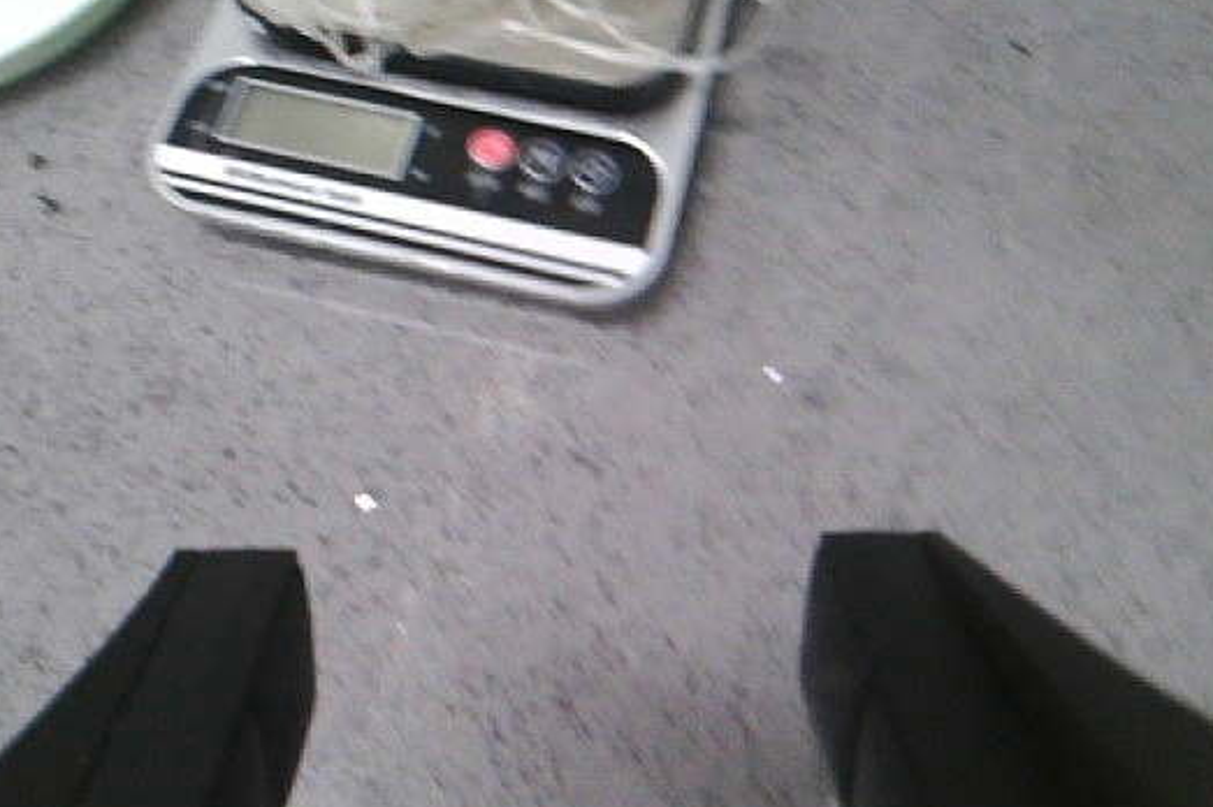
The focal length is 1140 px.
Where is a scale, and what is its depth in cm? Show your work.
Pixel: (520, 168)
Endpoints: (173, 106), (684, 198)
Apparent size = sqrt((684 - 173)**2 + (198 - 106)**2) = 519 px
Real size ~ 14.9 cm
Depth = focal length * real size / apparent size = 1140 * 14.9 / 519 = 32.7 cm
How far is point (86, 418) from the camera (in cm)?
31.0
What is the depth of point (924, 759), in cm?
8.0
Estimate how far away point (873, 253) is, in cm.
32.1
